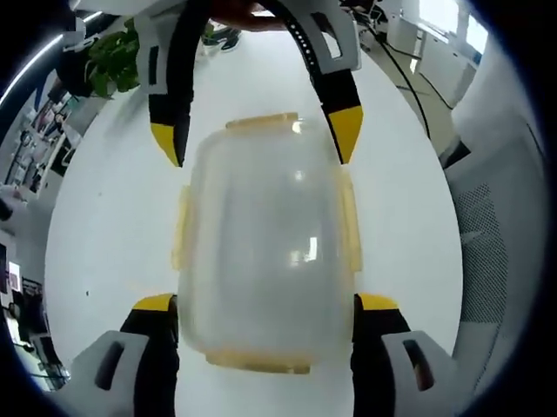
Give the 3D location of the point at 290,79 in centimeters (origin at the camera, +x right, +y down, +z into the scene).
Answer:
(3.0, -23.8, 27.2)

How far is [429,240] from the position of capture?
148mm

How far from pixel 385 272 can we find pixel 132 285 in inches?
12.25

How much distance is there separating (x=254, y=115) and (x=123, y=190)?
26.5 cm

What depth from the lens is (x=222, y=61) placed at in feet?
1.191

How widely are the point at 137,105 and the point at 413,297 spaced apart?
29.05 inches

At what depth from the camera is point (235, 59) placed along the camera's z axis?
35.1 cm

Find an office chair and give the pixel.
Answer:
(500, 234)

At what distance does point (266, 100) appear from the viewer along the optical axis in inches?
10.11

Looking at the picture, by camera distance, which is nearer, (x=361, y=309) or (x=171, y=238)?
(x=361, y=309)

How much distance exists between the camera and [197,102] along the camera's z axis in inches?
11.51

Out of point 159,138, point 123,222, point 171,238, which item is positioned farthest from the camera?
point 123,222

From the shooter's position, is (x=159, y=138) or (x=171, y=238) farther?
(x=171, y=238)

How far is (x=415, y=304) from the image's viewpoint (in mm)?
128

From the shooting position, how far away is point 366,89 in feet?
0.788

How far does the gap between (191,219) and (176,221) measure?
26mm

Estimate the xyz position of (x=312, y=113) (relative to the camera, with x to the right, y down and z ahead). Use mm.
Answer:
(56, -137, 231)

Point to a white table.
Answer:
(113, 226)

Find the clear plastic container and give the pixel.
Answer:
(265, 252)

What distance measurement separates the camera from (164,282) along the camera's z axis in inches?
7.09
